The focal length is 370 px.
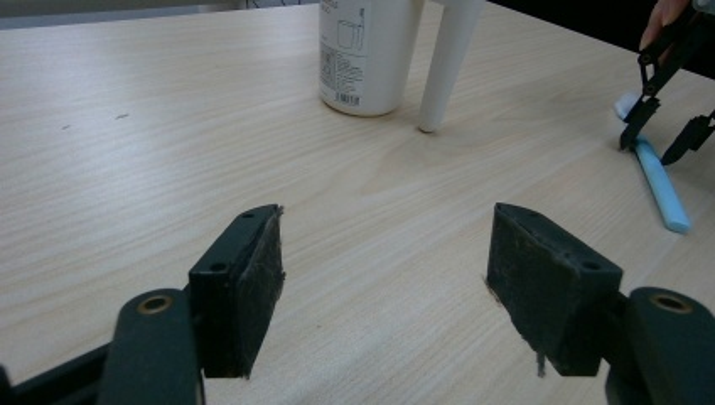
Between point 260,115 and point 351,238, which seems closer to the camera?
point 351,238

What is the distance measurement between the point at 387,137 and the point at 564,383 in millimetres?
183

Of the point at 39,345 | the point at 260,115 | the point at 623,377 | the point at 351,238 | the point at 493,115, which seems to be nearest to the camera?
the point at 623,377

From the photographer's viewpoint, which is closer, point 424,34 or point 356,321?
point 356,321

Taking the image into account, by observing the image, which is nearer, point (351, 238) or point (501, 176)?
point (351, 238)

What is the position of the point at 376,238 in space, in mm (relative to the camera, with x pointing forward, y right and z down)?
(195, 10, 19)

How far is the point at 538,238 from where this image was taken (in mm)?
80

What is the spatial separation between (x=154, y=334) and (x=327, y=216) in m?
0.146

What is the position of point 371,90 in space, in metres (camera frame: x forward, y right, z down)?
(0.268, 0.010, -0.082)

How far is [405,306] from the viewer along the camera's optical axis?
16.7 centimetres

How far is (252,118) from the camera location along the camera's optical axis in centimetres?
26.8

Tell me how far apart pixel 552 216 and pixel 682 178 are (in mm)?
141

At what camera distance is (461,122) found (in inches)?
11.81

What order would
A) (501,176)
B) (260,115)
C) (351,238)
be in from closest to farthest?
(351,238) < (501,176) < (260,115)

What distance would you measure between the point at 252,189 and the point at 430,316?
12.0 centimetres

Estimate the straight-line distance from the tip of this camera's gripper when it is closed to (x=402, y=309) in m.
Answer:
0.066

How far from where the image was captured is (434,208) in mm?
218

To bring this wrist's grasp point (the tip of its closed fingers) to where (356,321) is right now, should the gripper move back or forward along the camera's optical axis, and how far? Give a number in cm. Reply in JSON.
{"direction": "forward", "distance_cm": 4.5}

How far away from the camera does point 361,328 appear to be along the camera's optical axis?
0.156 m

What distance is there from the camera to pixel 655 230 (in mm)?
228

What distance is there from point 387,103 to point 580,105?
20.9 cm

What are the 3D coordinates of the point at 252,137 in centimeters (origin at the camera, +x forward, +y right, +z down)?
(24.9, -7.2, -4.4)

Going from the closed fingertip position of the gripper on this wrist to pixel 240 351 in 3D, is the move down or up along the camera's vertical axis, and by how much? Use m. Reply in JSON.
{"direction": "down", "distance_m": 0.022}

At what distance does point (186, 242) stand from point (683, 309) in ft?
0.594

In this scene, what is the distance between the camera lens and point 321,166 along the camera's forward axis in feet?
0.771

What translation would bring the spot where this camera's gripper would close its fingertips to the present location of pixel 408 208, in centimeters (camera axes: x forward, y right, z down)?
(10.2, 2.0, -0.4)

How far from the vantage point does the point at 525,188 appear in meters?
0.243
